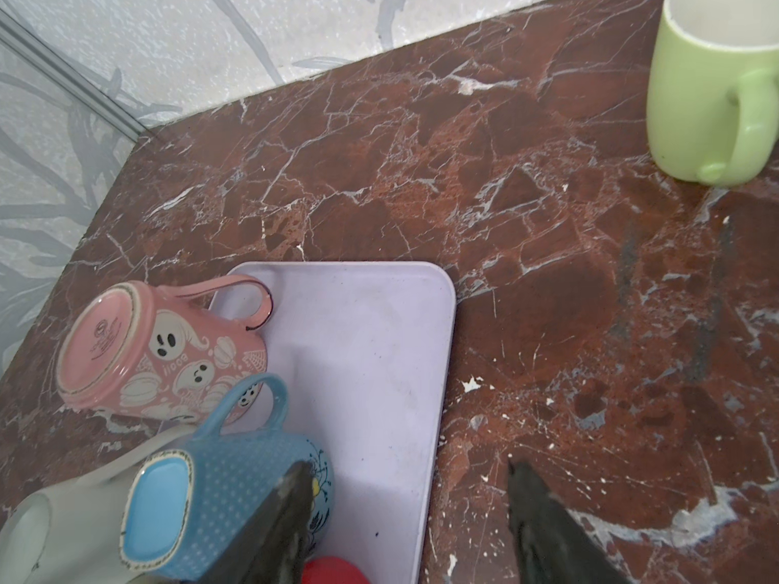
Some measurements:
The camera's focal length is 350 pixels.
Would at least one of these be false in the camera view: 'the blue mug at column 201, row 487 is right of the gripper', 'the gripper is left of the blue mug at column 201, row 487'?
Yes
Splitting the picture with one vertical line so the green mug at column 739, row 87 and the blue mug at column 201, row 487 land on different sides, which side gets the green mug at column 739, row 87: left or right?
Right
Would you disagree or agree that, from the camera's view, the green mug at column 739, row 87 is not on the gripper's right?
Disagree
If this photo were printed as a transparency, would the white mug at column 58, row 536 appear on the right or left when viewed face-up?
Left
